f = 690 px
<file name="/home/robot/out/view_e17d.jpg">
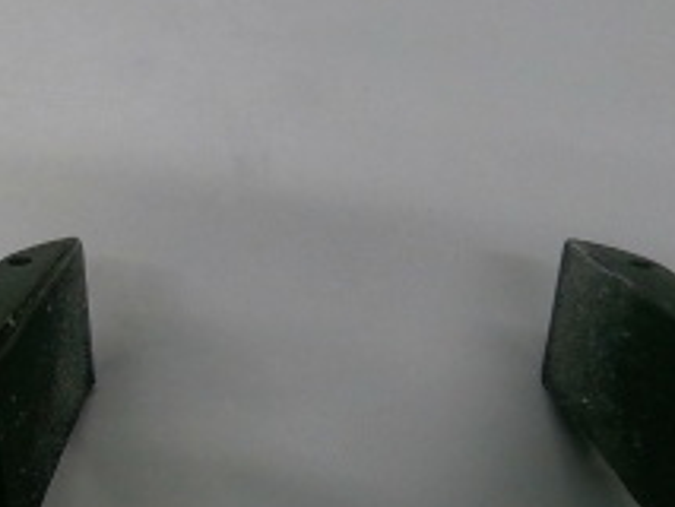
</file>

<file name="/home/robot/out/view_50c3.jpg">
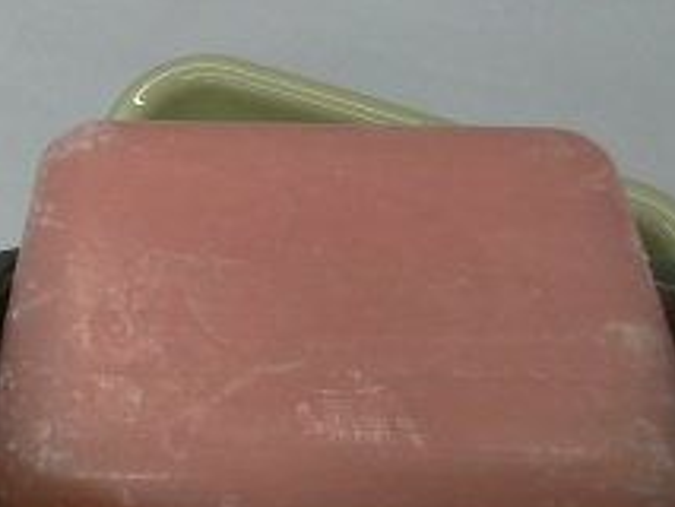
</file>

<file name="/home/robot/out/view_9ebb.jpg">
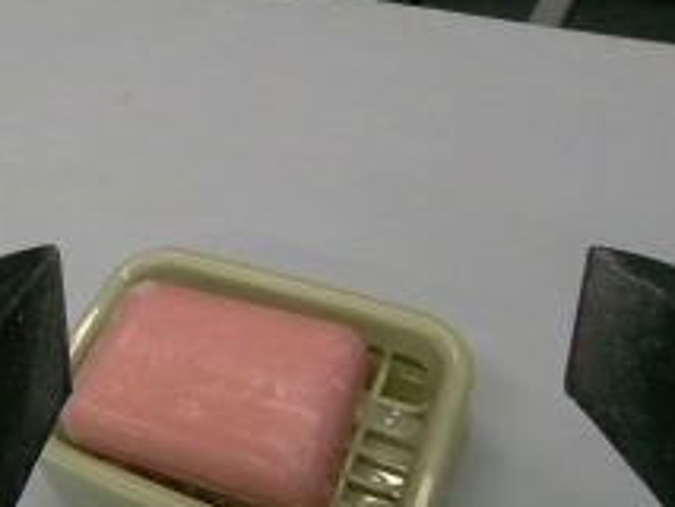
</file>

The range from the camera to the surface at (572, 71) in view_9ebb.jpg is 13 inches.
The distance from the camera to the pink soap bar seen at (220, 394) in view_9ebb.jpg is 7 inches.
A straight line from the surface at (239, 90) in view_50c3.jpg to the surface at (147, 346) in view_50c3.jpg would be 3 inches long.
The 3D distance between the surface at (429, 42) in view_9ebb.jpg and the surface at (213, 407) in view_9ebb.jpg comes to 10 inches.
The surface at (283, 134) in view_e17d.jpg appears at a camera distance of 5 inches.
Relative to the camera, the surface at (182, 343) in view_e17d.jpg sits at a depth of 4 inches.
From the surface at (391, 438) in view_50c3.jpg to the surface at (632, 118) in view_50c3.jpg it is 5 inches.
